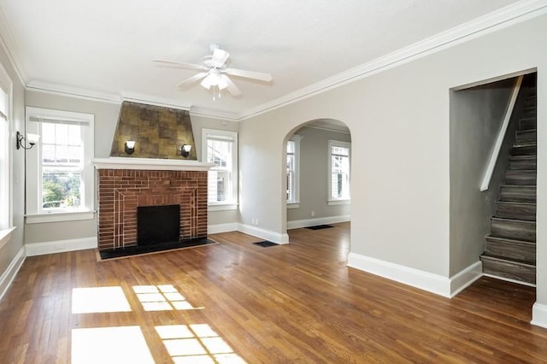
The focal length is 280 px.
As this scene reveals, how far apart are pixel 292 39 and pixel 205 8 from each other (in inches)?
39.5

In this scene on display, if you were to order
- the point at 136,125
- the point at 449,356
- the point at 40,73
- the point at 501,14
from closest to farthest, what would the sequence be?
the point at 449,356 < the point at 501,14 < the point at 40,73 < the point at 136,125

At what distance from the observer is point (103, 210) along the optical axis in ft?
16.0

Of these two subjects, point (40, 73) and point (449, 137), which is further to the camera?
point (40, 73)

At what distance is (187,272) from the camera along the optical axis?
12.6ft

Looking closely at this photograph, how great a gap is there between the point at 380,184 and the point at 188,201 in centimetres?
376

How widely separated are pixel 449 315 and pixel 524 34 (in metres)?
2.64

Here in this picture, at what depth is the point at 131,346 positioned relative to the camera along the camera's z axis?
7.04 feet

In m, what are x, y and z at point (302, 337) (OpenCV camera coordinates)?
(0.24, 1.26, 2.28)

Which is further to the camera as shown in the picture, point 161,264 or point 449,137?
point 161,264

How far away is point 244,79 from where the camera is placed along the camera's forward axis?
429 cm

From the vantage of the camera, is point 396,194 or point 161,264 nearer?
point 396,194

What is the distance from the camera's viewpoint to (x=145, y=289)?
3.25m

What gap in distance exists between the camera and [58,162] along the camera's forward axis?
15.7ft

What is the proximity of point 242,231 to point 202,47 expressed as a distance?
419 centimetres

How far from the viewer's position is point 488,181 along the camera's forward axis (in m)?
3.64

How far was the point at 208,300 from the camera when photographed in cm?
295

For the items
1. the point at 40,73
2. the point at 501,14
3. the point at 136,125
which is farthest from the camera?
the point at 136,125

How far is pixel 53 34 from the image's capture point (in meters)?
3.01

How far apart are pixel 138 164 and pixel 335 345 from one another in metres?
4.39

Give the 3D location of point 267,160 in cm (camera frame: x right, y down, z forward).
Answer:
(-13, -45, 577)

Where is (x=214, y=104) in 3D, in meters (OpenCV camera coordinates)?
(-1.22, -1.61, 5.82)

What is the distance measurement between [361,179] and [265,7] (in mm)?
2455
